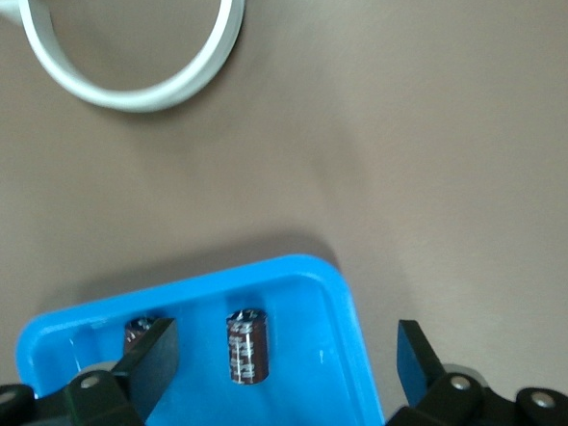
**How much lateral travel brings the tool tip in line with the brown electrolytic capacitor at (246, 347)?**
3.2 centimetres left

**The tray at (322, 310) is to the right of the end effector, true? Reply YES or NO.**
YES

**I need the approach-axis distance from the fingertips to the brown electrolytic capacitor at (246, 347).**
7.5 centimetres

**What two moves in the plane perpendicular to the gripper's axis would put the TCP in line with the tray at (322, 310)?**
1.9 centimetres right / 3.3 centimetres down

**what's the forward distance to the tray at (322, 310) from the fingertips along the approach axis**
11.5 centimetres

